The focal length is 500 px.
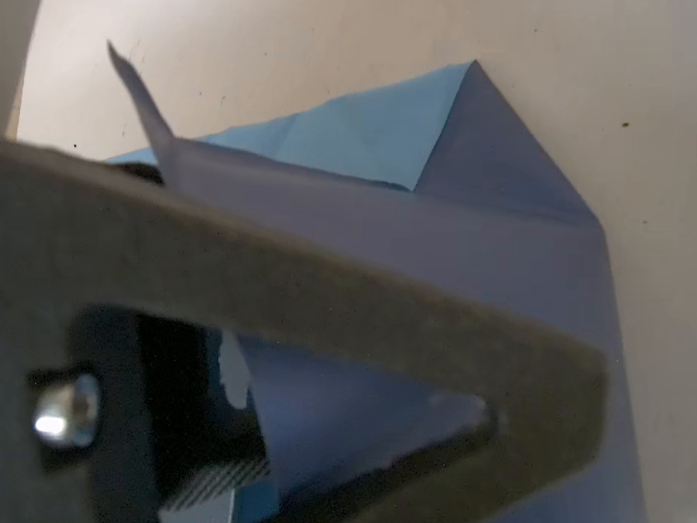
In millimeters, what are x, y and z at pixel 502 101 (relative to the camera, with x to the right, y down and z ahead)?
(53, -52, 191)

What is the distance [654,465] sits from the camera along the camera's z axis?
0.149m

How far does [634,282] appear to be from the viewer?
0.521ft

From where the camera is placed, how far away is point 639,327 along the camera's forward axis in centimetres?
15.6

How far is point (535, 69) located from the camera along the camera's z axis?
0.188 metres

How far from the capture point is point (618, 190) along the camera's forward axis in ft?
0.543

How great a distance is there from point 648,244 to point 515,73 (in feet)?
0.237

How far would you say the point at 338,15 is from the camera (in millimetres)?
255

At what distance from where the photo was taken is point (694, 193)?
15.4 centimetres

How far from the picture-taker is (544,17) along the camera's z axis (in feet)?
0.622

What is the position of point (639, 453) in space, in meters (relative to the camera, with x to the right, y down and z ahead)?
(0.084, 0.053, 0.151)

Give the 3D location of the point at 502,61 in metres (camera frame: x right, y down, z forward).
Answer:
(0.054, -0.066, 0.196)

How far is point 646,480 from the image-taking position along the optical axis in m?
0.149
